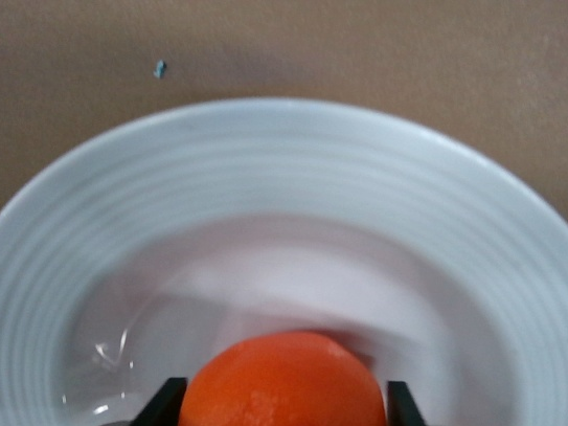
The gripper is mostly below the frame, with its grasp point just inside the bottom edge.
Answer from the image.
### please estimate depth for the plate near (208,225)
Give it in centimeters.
13.1

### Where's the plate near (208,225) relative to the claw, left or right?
left

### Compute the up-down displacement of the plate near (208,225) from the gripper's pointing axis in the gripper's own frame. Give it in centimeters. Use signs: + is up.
+7.5

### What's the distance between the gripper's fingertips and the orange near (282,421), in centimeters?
5.7

